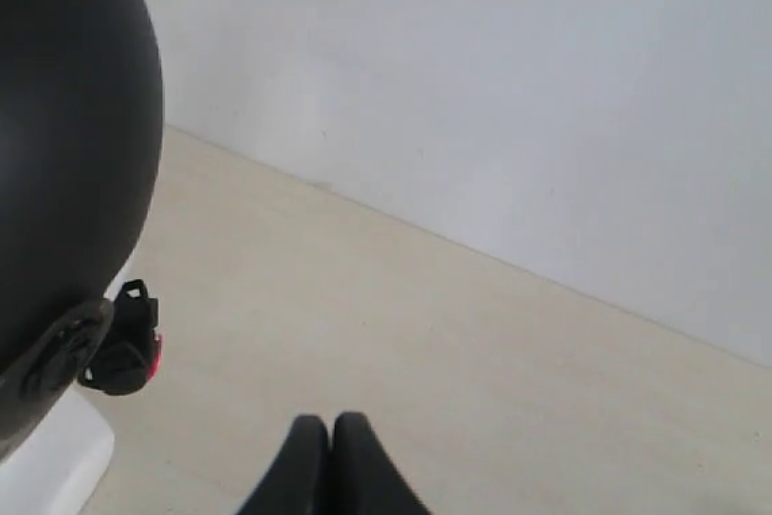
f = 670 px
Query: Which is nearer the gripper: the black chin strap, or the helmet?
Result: the helmet
